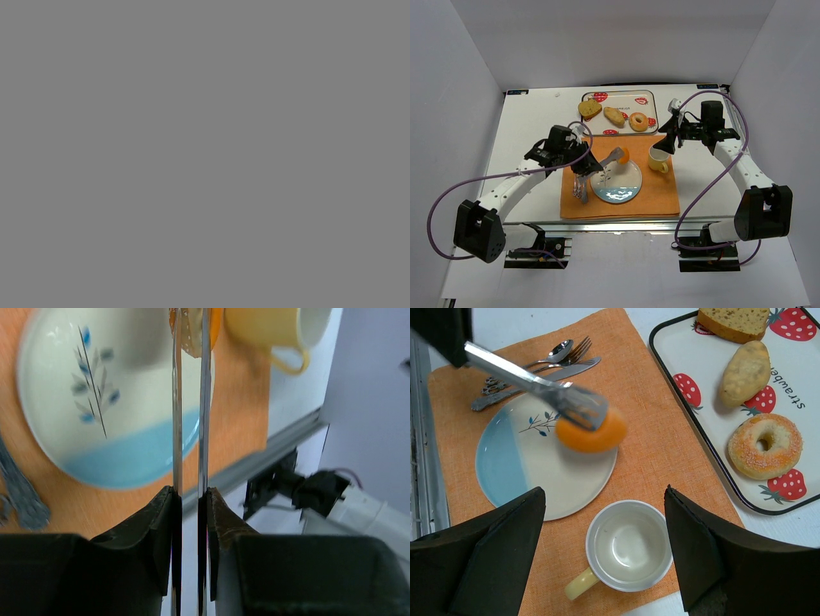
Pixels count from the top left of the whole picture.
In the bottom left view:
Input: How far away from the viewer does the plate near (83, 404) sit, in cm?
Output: around 21.8 centimeters
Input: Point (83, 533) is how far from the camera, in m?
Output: around 0.265 meters
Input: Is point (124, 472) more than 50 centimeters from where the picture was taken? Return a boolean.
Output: false
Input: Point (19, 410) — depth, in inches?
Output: around 7.4 inches
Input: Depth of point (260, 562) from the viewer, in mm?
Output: around 35 millimeters
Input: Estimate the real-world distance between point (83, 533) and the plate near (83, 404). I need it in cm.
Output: around 13.6 centimeters
